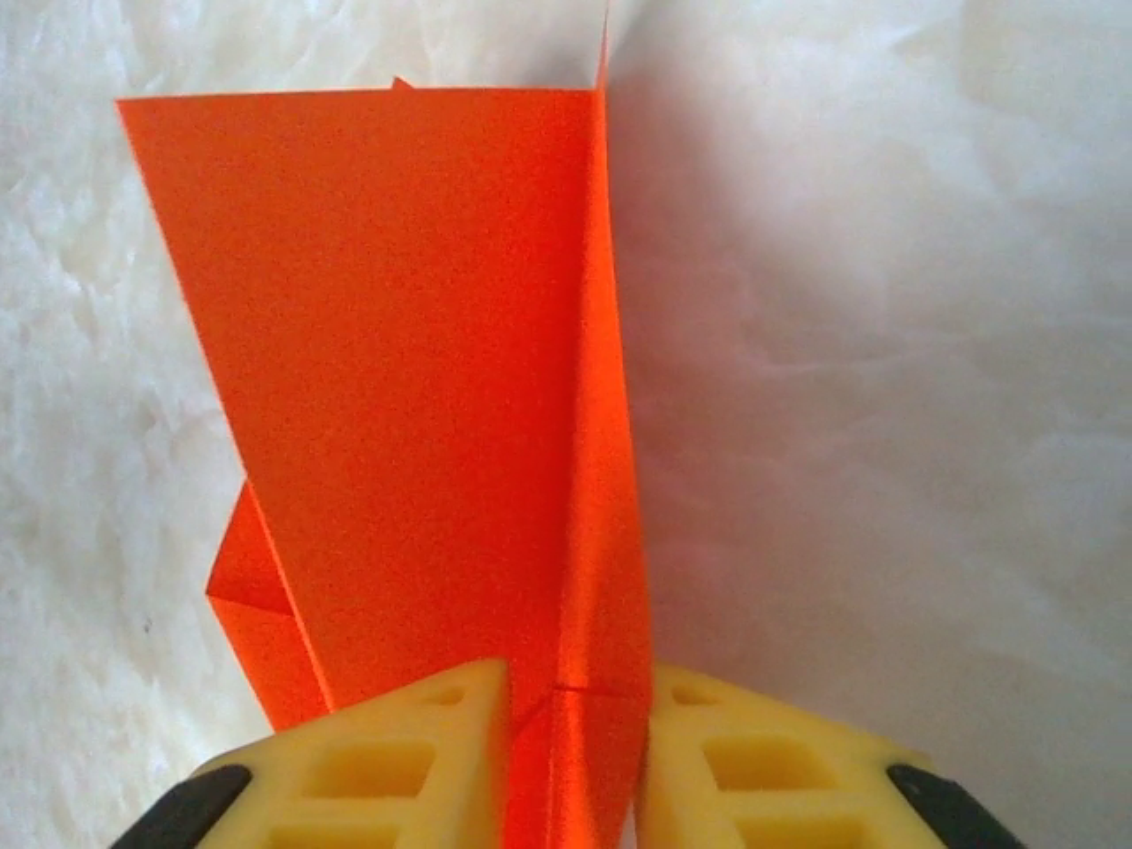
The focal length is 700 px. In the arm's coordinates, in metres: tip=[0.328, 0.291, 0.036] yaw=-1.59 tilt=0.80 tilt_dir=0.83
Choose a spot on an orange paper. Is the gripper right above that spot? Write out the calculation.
Orange paper: at (411, 579)
Where the gripper would land: (663, 654)
Error right in the picture ≈ -0.021 m
Error up in the picture ≈ 0.015 m
Picture right, in the arm's axes = (cos(yaw), sin(yaw)) = (cos(-1.59), sin(-1.59)) = (-0.019, -1.000)
Picture up, in the arm's axes = (-sin(yaw), cos(yaw)) = (1.000, -0.019)
Move = error right · picture right + error up · picture up = -0.021 · (-0.019, -1.000) + 0.015 · (1.000, -0.019) = (0.015, 0.021) m
Goal = tip + move = (0.328, 0.291) + (0.015, 0.021) = (0.343, 0.312) m
Length of the move = √(0.015² + 0.021²) = 0.026 m
Lined up (within 0.02 m)? 0.026 ≥ 0.02, so no
